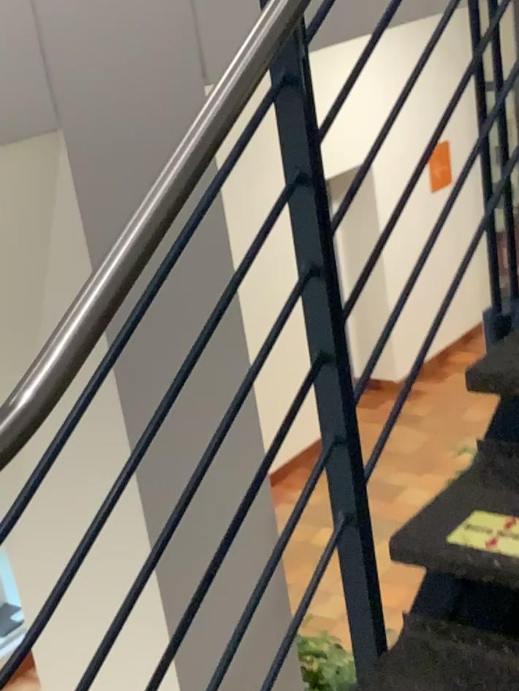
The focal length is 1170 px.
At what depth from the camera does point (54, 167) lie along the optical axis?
2644 millimetres

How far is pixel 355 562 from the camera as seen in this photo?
5.82 feet

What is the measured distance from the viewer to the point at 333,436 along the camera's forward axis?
5.72 ft

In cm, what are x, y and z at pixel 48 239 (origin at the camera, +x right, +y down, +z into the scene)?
(-49, -25, 272)

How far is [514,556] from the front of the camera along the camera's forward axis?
1.69m

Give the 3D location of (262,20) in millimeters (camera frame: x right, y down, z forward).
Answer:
(4, -390, 1425)

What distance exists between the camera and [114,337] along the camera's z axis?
1289mm

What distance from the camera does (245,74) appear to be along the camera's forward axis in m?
1.40

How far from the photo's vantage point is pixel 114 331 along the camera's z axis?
1285 mm

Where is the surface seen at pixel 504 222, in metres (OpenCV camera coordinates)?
(0.47, -0.24, 2.27)

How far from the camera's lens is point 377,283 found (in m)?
1.82

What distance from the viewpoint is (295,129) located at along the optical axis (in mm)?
1575
